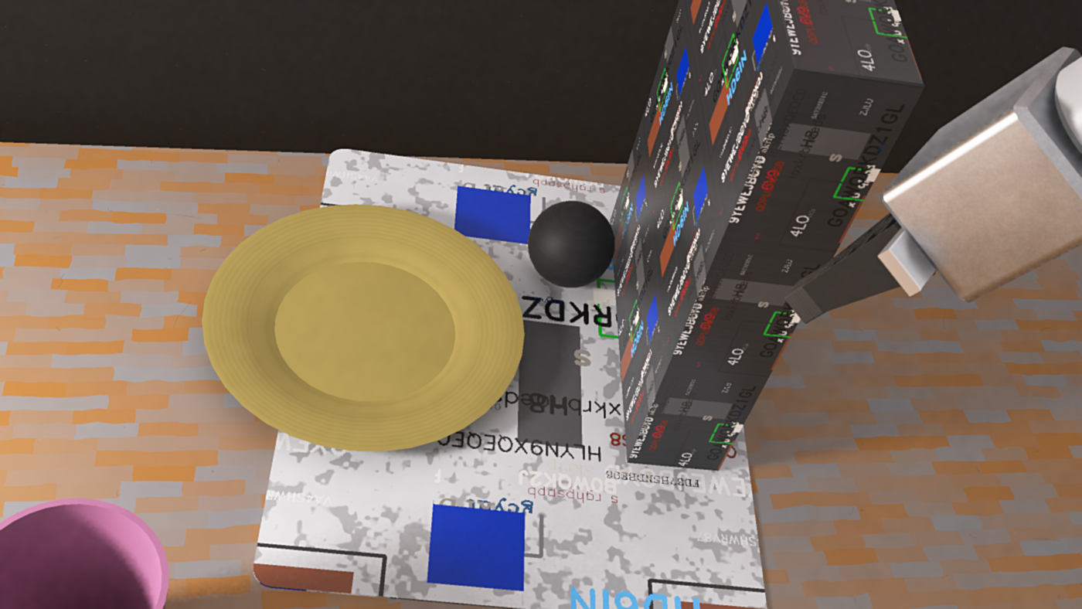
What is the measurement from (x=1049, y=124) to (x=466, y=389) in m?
0.389

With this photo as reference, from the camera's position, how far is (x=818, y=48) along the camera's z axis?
1.574ft

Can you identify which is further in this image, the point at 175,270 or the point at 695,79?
the point at 175,270

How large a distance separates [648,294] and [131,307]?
0.309 metres

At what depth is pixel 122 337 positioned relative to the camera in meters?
0.685

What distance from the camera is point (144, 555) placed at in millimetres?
524

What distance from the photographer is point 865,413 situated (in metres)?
0.748

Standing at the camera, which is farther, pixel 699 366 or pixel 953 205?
pixel 699 366

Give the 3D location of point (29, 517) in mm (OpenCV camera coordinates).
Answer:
(-224, 93, 510)

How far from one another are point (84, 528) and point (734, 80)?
0.364 meters

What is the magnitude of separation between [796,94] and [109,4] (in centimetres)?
71.0

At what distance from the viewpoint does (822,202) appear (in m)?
0.526

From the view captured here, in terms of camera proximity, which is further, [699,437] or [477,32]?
[477,32]

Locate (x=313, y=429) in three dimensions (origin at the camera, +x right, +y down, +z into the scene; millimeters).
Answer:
(-127, 70, 650)

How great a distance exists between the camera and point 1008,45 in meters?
1.162

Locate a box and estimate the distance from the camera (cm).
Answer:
[743, 202], 52.5 cm

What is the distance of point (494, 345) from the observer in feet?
2.339

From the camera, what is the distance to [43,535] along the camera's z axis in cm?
52.2
